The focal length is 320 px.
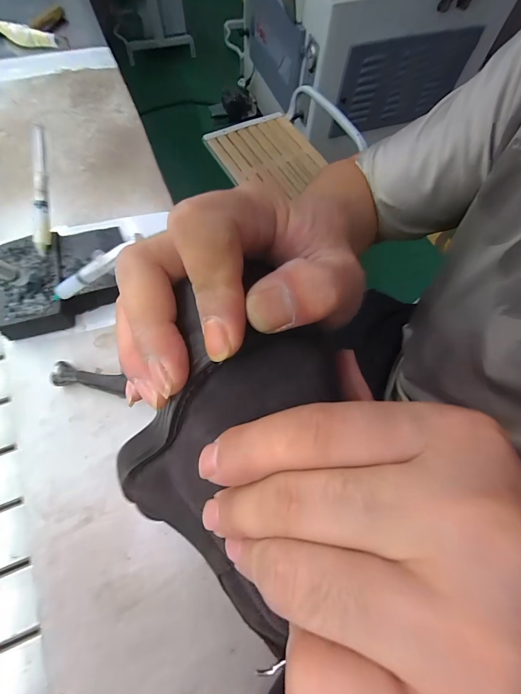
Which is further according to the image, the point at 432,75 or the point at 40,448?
the point at 432,75

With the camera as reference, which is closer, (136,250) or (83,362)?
(136,250)

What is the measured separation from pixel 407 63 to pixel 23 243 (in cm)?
144.3

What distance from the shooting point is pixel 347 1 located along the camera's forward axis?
988 mm

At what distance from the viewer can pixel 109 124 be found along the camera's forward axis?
0.55 metres

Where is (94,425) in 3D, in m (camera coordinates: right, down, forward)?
(-0.181, 0.086, 0.353)

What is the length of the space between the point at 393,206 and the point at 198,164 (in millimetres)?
1518

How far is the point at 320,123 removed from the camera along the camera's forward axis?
1.28m

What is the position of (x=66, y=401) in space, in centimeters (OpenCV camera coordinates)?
(-21.7, 6.1, 36.2)

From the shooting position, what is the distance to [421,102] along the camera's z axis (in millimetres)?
1341

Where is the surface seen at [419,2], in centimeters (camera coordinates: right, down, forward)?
(51.2, -110.7, 103.9)

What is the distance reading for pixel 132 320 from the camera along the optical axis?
0.12m

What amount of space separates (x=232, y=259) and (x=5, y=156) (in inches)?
24.70

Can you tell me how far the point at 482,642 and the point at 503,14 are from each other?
6.153 feet

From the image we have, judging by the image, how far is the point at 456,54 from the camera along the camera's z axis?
48.24 inches

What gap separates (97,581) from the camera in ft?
0.97

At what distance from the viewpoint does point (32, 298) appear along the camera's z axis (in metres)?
0.38

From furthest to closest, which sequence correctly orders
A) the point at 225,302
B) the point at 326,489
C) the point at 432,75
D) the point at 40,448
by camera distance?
1. the point at 432,75
2. the point at 40,448
3. the point at 225,302
4. the point at 326,489

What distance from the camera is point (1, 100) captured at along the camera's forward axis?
0.57 meters

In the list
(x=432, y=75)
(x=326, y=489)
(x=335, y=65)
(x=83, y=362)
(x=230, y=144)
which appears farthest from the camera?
(x=432, y=75)

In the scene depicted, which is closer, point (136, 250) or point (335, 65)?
point (136, 250)

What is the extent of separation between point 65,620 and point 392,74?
5.482 feet

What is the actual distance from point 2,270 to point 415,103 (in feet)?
5.39
